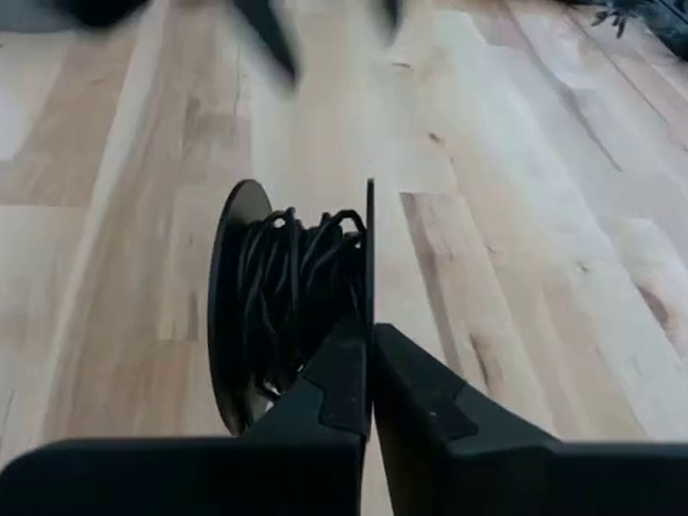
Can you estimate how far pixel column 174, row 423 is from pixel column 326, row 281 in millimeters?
107 mm
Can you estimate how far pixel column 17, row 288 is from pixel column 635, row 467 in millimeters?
241 mm
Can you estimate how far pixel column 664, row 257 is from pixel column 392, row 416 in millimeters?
289 mm
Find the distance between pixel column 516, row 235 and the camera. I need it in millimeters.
285 mm
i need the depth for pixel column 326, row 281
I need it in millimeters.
122 mm
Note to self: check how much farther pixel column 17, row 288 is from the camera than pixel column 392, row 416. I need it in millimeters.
123 mm
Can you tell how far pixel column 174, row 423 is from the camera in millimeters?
183 mm
